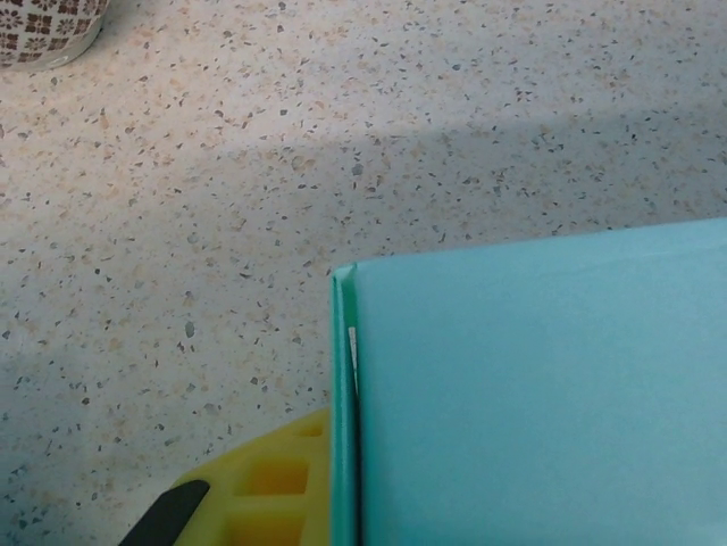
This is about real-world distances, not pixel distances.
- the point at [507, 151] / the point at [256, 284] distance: 4.3 inches
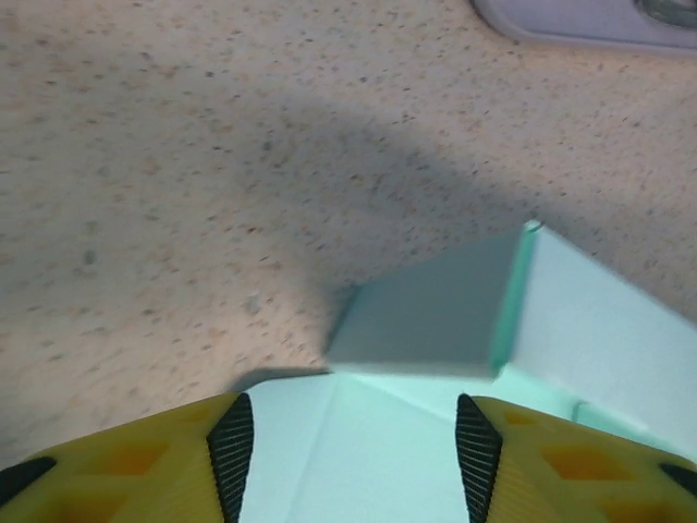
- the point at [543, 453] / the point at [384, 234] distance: 5.7 inches
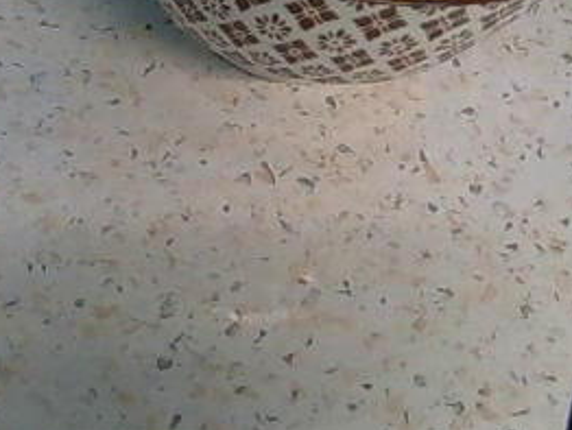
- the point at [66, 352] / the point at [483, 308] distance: 3.5 inches
